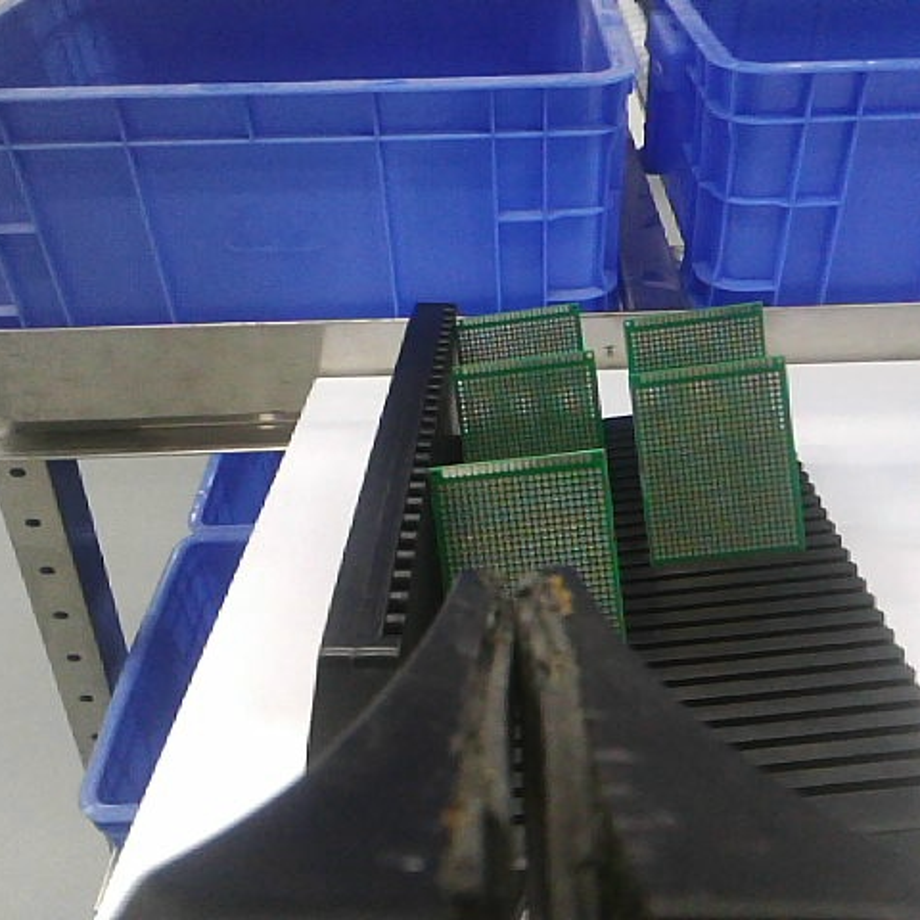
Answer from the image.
Q1. Looking at the green perforated circuit board at 715,445, how wide is it, in inches? Round it. Say it as you would aloud.
A1. two inches

